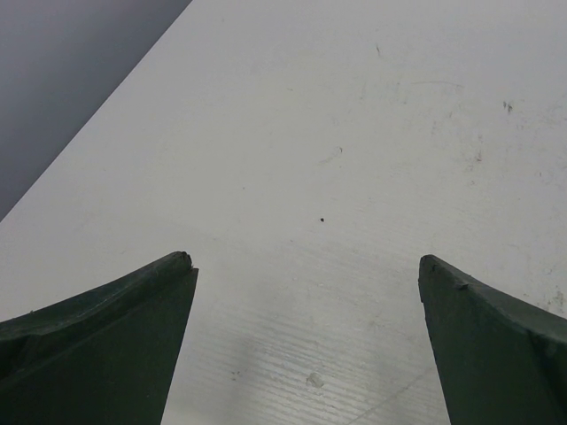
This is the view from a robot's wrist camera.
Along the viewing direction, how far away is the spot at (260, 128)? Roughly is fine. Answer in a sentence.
The camera is separated from the spot at (260, 128) by 29 cm.
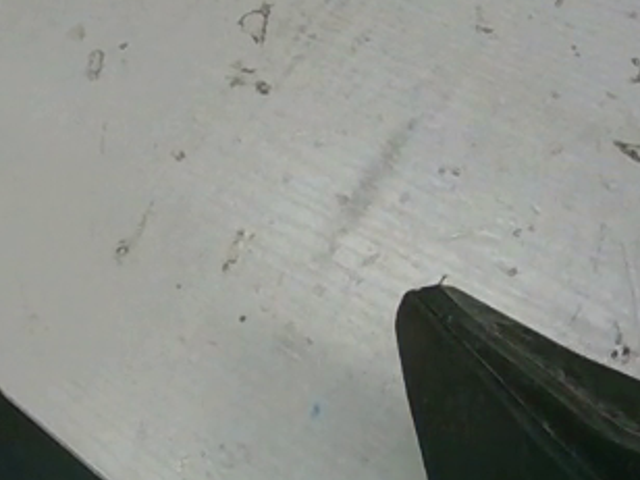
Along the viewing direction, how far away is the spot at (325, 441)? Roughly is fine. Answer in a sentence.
The camera is separated from the spot at (325, 441) by 25 cm.
